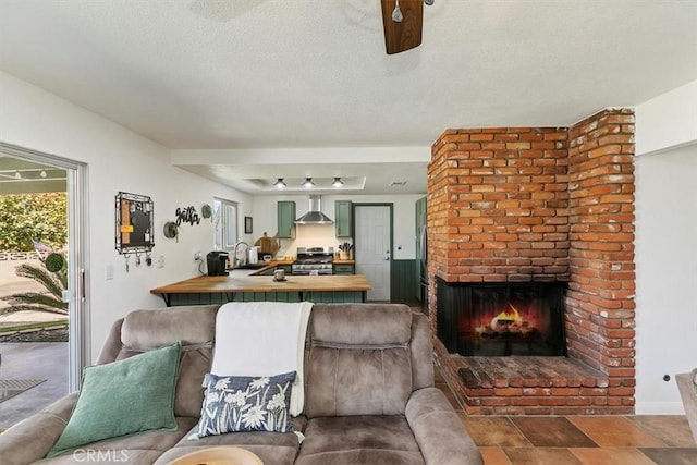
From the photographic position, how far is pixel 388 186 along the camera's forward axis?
5.36 metres

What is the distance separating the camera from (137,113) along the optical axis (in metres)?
2.58

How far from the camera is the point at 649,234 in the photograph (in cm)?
252

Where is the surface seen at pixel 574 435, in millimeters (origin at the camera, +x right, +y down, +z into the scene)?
(1536, 1377, 2285)

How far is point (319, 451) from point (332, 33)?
1.86m

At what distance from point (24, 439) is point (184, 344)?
0.69 metres

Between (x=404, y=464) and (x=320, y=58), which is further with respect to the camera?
(x=320, y=58)

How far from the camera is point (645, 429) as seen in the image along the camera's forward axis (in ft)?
7.67

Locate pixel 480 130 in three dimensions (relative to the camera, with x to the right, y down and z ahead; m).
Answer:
(1.17, -0.91, 2.98)

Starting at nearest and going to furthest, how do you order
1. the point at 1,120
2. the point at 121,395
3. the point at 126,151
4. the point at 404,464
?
the point at 404,464 → the point at 121,395 → the point at 1,120 → the point at 126,151

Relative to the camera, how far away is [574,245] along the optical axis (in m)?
2.90

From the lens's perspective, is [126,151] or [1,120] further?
[126,151]

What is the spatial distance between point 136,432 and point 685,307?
3.66 m

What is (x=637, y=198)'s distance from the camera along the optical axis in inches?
99.0

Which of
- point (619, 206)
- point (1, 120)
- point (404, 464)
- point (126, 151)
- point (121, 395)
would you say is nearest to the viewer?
point (404, 464)

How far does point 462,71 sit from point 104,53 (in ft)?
6.26

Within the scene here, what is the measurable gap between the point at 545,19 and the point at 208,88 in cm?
187

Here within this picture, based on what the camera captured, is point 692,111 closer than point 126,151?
Yes

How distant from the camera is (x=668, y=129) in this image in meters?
2.28

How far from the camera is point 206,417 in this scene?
1.57 meters

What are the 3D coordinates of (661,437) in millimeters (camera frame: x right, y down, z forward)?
(2092, 1368, 2246)

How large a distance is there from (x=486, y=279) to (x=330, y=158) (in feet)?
6.41

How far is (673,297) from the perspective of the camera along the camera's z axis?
8.28ft
